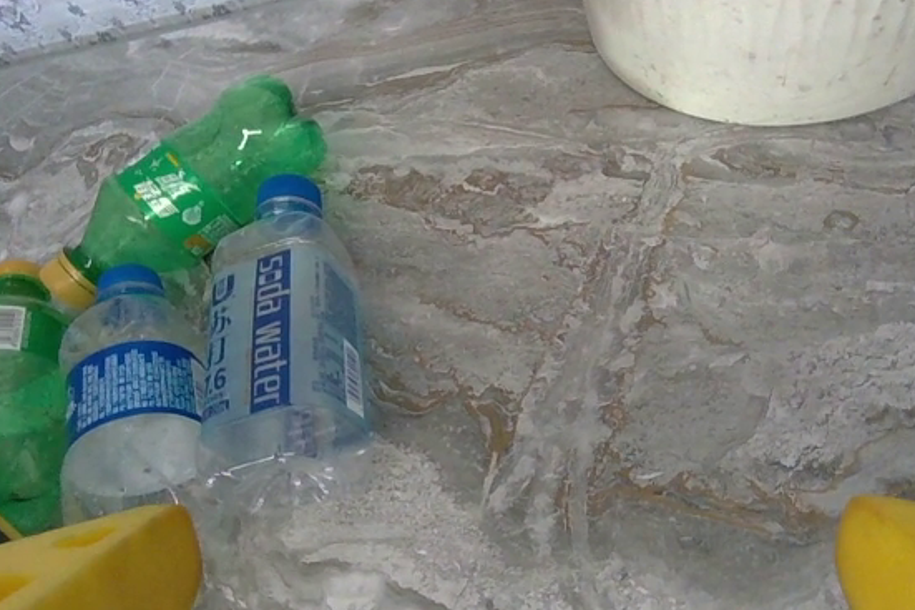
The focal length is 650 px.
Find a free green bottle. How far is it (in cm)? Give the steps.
Position in the image: (165, 211)
Edge pixels: (54, 293), (295, 115)
Span in pixels = sqrt((295 - 54)^2 + (293 - 115)^2) = 300 px
True span ≈ 15.2 cm
Distance = focal length * true span / span in pixels = 650 * 15.2 / 300 = 32.9 cm
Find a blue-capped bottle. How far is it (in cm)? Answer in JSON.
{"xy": [286, 421], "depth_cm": 23.5}
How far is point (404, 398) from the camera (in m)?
0.29
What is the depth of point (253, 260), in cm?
28.2
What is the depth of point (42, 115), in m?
0.50
